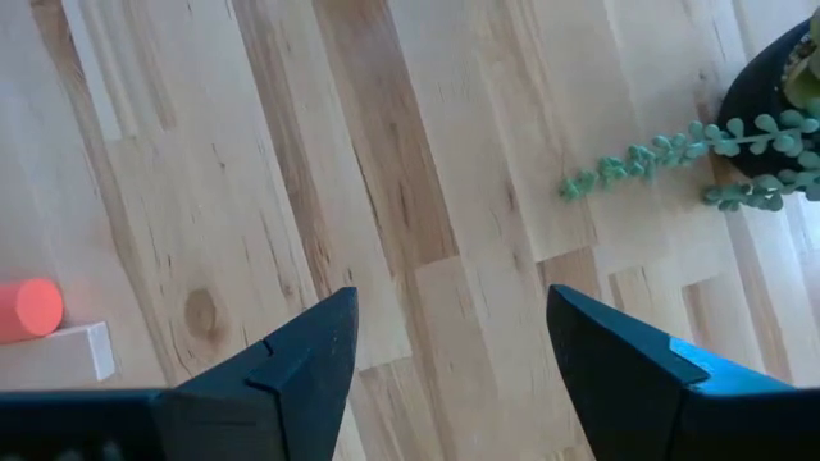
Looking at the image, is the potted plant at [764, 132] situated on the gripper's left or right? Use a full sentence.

The potted plant at [764, 132] is positioned to the gripper's right.

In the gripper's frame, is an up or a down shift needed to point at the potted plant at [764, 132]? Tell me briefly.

Move the gripper up.

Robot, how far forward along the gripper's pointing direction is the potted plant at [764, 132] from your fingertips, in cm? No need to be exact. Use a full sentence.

The gripper's remaining advance to be level with the potted plant at [764, 132] is 14 cm.

